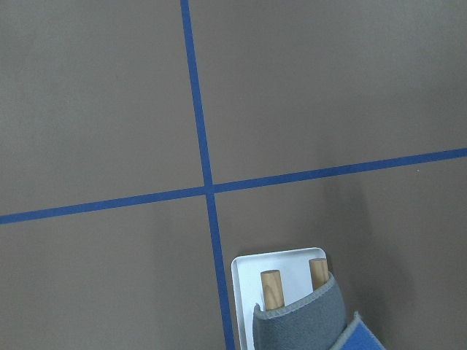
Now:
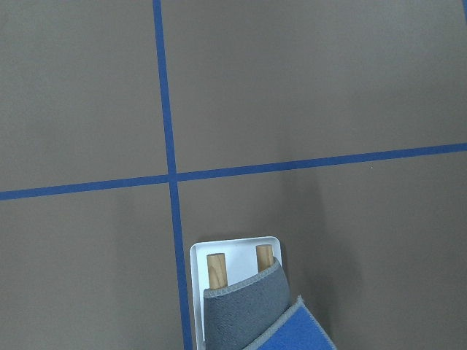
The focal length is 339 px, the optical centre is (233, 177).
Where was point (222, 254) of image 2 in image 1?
[278, 272]
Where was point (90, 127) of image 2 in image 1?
[123, 141]
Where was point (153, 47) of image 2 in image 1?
[183, 55]
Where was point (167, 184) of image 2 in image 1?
[203, 196]
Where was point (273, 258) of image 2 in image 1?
[328, 273]
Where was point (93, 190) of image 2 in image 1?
[128, 205]
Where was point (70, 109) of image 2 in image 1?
[101, 123]
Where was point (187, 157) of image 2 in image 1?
[223, 167]
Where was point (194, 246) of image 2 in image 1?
[235, 260]
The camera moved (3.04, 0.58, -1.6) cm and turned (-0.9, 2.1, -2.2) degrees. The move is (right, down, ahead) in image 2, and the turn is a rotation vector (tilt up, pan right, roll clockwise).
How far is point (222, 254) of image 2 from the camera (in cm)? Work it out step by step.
Same point in image 1: (278, 272)
Lens distortion: small
Corrected for the turn = (278, 272) rotated by (0.9, -2.1, 2.2) degrees = (262, 267)
Disparity in x = 262 − 222 = 40 px
Pixels from centre = 262 − 233 = 29 px
Depth = (focal length × move right − pixels from centre × move ahead) / disparity = (339 × 3.04 − 29 × (-1.6)) / 40 = (1030.56 − (-46.4)) / 40 = 1076.96 / 40 = 26.9 cm
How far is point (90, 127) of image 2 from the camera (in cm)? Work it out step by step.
Same point in image 1: (123, 141)
Lens distortion: small
Corrected for the turn = (123, 141) rotated by (0.9, -2.1, 2.2) degrees = (110, 131)
Disparity in x = 110 − 90 = 20 px
Pixels from centre = 110 − 233 = -123 px
Depth = (focal length × move right − pixels from centre × move ahead) / disparity = (339 × 3.04 − (-123) × (-1.6)) / 20 = (1030.56 − 196.8) / 20 = 833.76 / 20 = 41.7 cm
